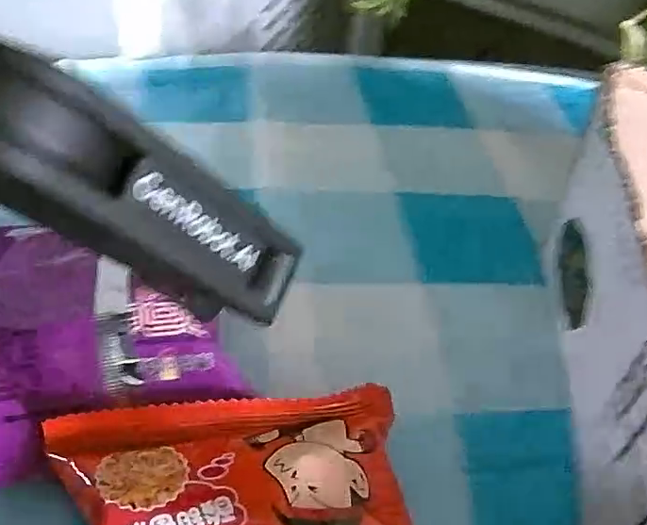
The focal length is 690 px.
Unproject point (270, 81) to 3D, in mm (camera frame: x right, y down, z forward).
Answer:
(-25, -94, 357)

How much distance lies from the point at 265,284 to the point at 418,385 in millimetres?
109

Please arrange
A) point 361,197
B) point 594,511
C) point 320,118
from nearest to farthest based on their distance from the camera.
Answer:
point 594,511 < point 361,197 < point 320,118

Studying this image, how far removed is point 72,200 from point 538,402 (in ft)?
0.57

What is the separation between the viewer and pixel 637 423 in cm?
16.8

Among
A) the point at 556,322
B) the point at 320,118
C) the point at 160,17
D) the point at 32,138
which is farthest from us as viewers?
the point at 160,17

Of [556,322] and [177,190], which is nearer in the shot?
[177,190]

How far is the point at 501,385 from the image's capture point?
0.23m

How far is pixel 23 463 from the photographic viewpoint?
17.4 centimetres

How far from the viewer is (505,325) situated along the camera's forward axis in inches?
9.69

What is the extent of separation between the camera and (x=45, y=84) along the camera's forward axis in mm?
90

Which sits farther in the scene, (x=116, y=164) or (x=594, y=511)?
(x=594, y=511)

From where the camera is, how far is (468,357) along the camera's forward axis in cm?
23.3

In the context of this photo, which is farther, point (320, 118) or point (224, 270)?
point (320, 118)

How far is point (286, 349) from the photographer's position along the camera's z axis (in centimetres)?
22.8

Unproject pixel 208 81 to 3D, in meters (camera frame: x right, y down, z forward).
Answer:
(-0.056, -0.095, 0.353)

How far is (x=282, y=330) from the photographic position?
0.23 metres

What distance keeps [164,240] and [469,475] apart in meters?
0.13

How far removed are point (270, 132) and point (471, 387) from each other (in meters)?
0.16

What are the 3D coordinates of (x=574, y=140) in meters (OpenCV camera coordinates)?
(0.133, -0.066, 0.350)

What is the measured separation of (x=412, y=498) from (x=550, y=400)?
0.06 meters

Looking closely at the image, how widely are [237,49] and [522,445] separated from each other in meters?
0.36

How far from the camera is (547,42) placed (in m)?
0.57
